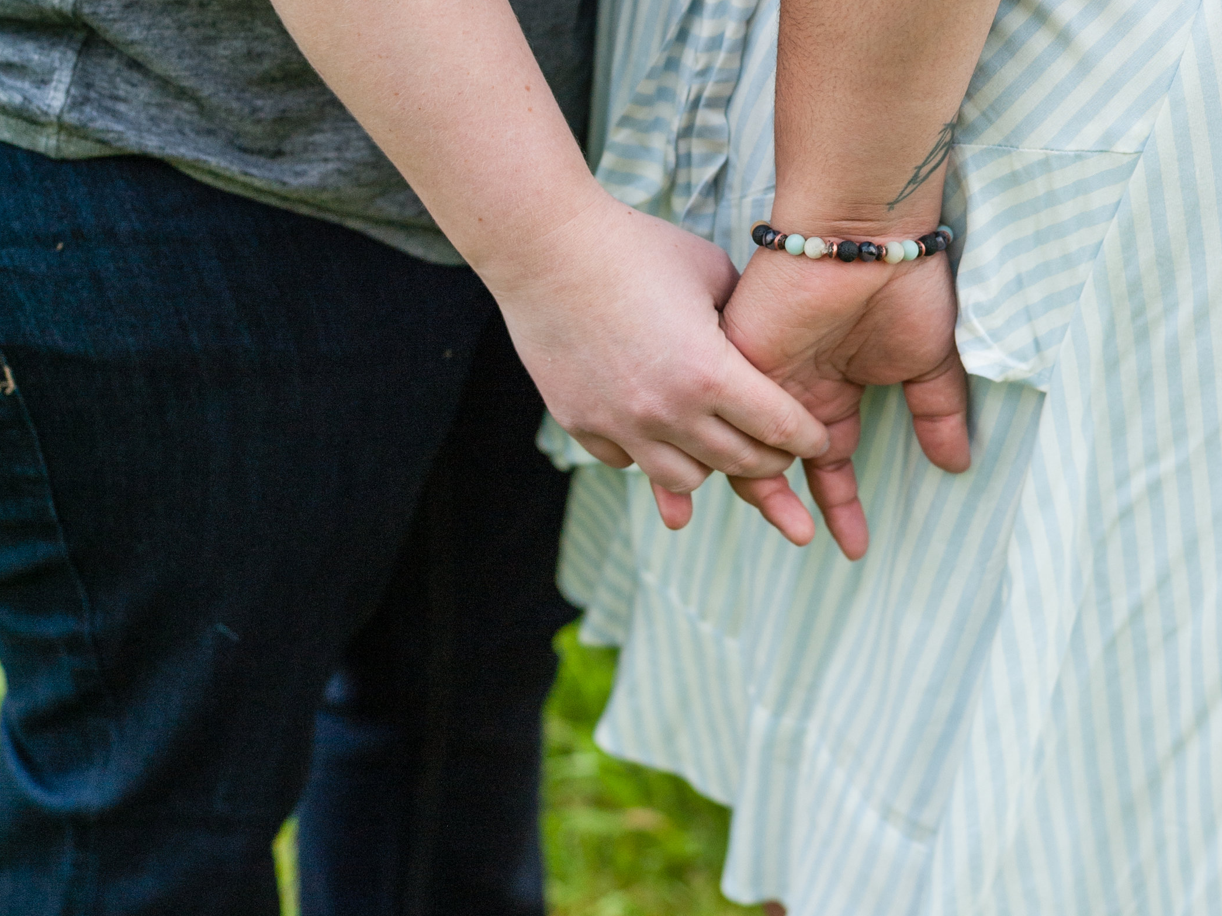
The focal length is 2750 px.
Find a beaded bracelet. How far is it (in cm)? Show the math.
Location: (854, 244)
Edges: (753, 238), (948, 244)
Span in the image = sqrt((948 - 753)^2 + (244 - 238)^2) = 195 px
Actual span ≈ 6.7 cm
Depth = focal length * actual span / span in the image = 2750 * 6.7 / 195 = 94.5 cm
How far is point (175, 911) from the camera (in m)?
1.067
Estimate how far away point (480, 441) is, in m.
1.189
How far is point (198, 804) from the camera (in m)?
1.063
